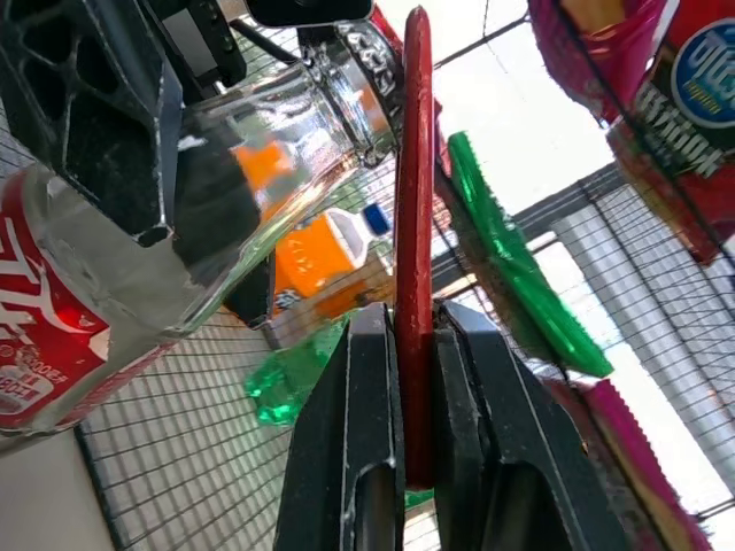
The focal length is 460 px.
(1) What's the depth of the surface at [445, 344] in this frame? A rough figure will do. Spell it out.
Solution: Three inches
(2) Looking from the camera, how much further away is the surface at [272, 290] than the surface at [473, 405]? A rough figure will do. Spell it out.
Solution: Three inches
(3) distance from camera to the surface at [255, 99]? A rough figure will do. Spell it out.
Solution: Four inches
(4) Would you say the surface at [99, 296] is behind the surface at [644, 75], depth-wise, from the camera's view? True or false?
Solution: False
